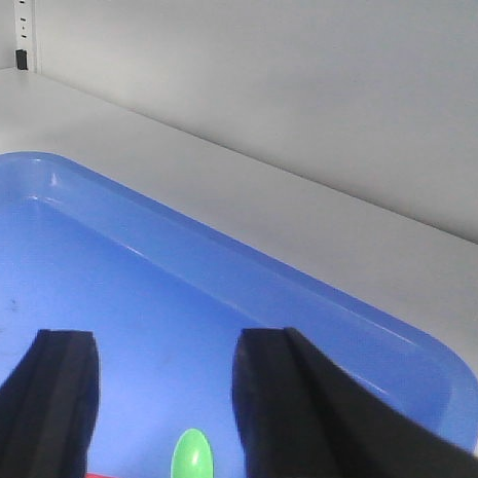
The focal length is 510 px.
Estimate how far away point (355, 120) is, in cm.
42.3
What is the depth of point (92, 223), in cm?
34.8
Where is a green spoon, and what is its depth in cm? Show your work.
Position in the image: (192, 465)
Edge pixels: (172, 461), (212, 461)
Apparent size = 212 - 172 = 40 px
Physical size ≈ 1.6 cm
Depth = focal length × physical size / apparent size = 510 × 1.6 / 40 = 20.4 cm
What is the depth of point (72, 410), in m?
0.08
